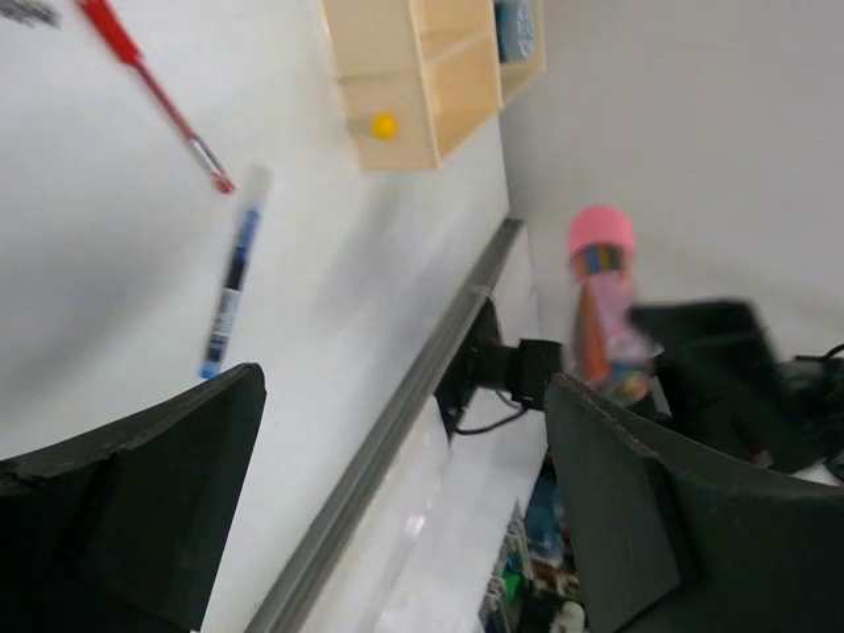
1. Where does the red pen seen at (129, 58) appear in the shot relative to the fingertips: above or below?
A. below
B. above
B
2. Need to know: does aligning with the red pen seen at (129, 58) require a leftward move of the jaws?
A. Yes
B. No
A
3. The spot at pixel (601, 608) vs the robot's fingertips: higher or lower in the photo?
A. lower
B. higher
A
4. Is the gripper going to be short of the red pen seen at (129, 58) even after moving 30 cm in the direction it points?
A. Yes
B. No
B
